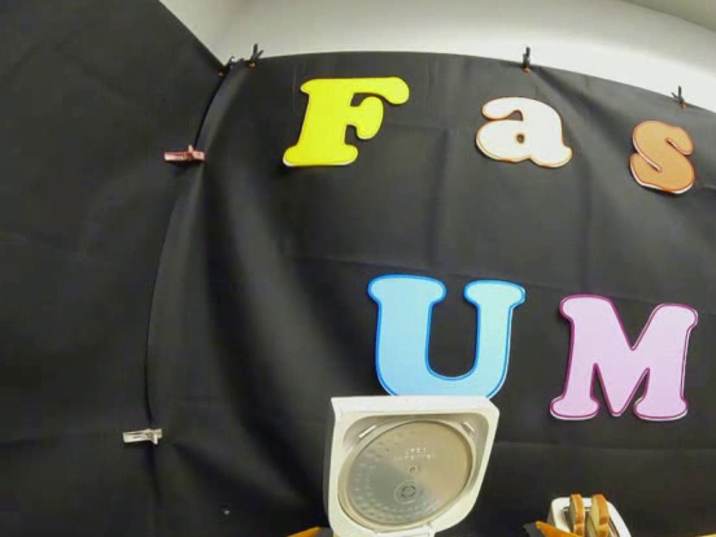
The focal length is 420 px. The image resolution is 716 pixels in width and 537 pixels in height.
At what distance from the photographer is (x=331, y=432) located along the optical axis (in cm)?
45.3

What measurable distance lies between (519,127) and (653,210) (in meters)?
0.41

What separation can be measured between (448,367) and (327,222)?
454 mm

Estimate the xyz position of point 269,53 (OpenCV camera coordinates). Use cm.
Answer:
(-29.7, -77.6, 112.9)

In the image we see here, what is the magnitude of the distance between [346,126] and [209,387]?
0.78m

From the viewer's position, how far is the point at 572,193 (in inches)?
34.59

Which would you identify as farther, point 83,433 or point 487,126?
point 487,126

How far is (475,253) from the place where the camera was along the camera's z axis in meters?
0.88

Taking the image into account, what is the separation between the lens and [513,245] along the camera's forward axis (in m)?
0.87

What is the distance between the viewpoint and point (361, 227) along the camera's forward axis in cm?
92.9

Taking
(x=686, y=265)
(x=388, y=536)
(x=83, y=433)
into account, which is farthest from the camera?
(x=686, y=265)

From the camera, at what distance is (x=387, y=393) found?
2.741ft

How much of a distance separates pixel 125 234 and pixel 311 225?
427 millimetres

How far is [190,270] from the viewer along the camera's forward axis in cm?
94.7

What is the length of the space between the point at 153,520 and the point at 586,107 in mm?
1609

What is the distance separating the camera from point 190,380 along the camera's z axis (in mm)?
880

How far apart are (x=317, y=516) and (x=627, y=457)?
2.468 feet

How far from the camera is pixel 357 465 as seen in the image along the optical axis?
45.9 centimetres

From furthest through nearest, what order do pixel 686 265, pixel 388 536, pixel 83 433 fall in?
pixel 686 265
pixel 83 433
pixel 388 536

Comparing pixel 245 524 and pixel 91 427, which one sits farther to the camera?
pixel 245 524

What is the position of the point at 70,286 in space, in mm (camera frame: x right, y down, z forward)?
(-555, 7, 663)

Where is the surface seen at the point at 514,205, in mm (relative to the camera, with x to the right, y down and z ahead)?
(348, -173, 892)

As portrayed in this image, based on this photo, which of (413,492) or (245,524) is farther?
(245,524)
